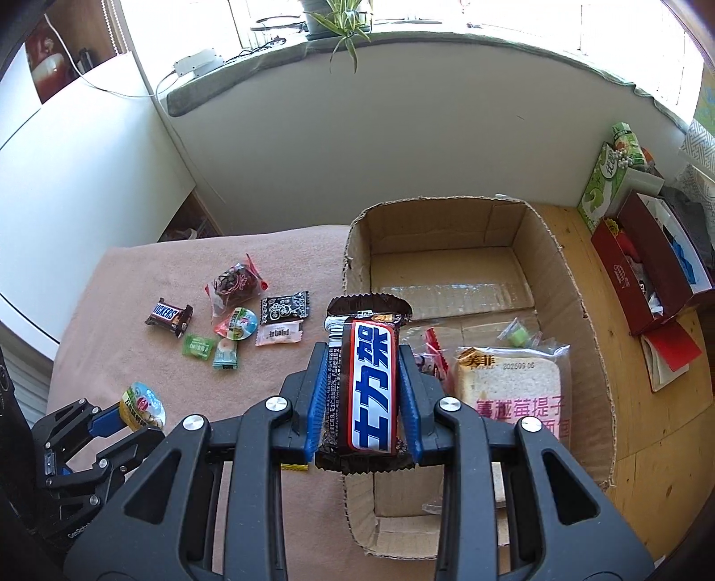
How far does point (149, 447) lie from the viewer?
0.356 feet

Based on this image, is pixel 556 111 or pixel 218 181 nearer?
pixel 556 111

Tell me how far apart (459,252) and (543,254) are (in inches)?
3.51

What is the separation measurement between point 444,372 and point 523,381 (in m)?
0.06

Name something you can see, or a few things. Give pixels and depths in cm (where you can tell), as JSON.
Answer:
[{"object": "cardboard box", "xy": [577, 286]}, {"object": "bagged bread slice", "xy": [510, 380], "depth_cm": 15.2}]

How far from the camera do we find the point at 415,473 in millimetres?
160

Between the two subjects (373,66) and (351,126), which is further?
(351,126)

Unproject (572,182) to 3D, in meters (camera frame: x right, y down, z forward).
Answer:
(0.595, -0.280, 0.560)

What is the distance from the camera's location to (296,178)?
0.69 metres

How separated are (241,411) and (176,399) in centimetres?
8.7

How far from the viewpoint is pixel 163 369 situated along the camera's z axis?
24.4 centimetres

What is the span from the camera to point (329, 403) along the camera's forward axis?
97 millimetres

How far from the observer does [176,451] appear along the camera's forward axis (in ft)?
0.17

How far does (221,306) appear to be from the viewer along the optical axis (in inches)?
10.24

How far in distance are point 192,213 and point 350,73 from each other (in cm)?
67.3

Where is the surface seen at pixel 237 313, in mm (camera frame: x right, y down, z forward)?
(-122, 32, 259)

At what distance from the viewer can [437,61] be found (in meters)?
0.40
